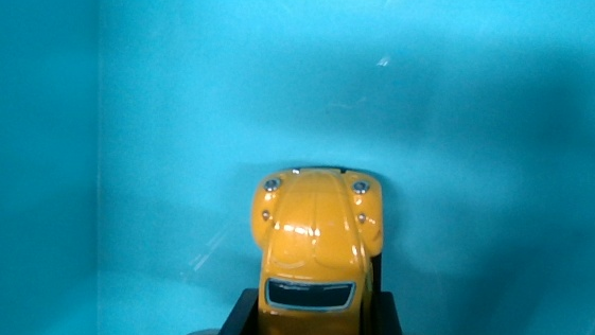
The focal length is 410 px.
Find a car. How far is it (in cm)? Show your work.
Location: (316, 216)
Edges: (259, 295), (371, 295)
Apparent span = 371 − 259 = 112 px
Real span ≈ 3.7 cm
Depth = focal length × real span / apparent span = 410 × 3.7 / 112 = 13.5 cm
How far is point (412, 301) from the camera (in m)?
0.180
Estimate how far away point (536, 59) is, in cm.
14.1
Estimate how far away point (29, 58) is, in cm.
13.0
